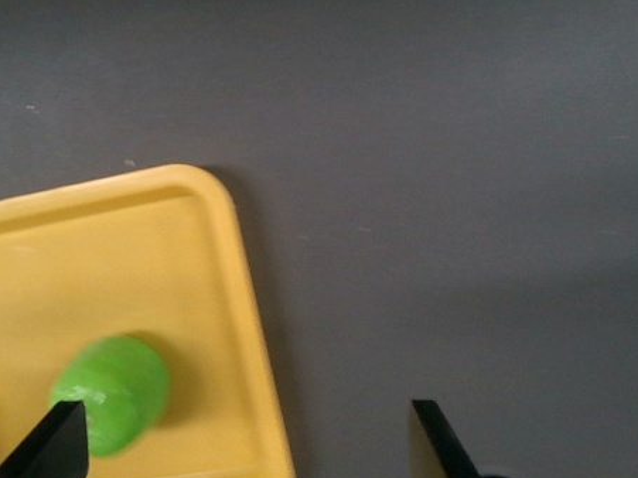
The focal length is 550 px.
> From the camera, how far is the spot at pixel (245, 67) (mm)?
366 mm
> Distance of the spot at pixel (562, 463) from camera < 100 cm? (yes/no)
yes
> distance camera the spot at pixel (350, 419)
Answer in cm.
41.1 cm
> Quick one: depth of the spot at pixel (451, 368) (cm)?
40.4 cm
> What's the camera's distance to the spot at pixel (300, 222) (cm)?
38.4 cm
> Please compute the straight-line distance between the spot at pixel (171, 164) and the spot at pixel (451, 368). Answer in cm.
24.3 cm
